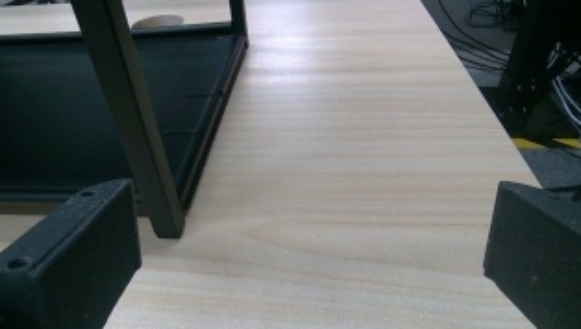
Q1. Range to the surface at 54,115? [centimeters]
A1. 31.7 centimeters.

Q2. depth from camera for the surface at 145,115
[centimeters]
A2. 18.8 centimeters.

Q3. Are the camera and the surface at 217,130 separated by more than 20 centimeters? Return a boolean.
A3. True

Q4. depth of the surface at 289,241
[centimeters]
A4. 22.1 centimeters.

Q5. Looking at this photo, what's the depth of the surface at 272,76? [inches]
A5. 14.8 inches.

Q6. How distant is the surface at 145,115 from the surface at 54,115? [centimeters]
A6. 17.9 centimeters.

